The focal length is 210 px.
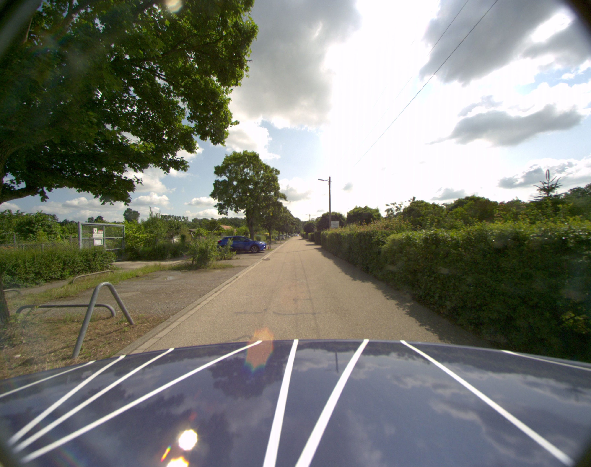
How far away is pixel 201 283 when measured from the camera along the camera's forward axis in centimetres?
769

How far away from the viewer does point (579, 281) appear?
2097 millimetres

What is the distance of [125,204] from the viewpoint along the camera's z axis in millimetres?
4065

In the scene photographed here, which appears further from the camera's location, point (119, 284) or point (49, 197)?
point (119, 284)

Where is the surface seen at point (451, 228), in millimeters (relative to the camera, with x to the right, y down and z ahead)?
(10592, -505, 14195)

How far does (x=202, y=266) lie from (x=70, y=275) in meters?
4.80

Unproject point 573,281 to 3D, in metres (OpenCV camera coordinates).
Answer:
(2.91, 0.48, 2.18)

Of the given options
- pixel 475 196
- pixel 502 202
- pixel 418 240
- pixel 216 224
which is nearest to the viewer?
pixel 418 240

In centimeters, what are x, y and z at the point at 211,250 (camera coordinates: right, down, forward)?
(-429, 73, 1040)

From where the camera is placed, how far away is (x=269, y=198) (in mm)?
19915

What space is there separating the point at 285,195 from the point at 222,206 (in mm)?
6253

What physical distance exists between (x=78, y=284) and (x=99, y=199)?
5.39m

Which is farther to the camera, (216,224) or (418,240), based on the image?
(216,224)

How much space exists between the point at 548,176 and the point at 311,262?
1113cm

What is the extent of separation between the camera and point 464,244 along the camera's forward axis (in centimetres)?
351

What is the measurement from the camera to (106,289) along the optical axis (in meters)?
6.89

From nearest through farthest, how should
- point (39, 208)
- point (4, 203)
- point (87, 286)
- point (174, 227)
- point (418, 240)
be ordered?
point (4, 203) < point (39, 208) < point (418, 240) < point (87, 286) < point (174, 227)

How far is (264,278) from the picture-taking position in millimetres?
7997

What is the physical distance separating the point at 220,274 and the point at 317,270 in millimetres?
4837

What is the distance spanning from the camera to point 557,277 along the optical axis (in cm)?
225

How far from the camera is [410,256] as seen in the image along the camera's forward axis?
5.34 metres

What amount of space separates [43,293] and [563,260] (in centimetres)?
1196

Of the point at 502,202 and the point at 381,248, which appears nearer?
the point at 381,248
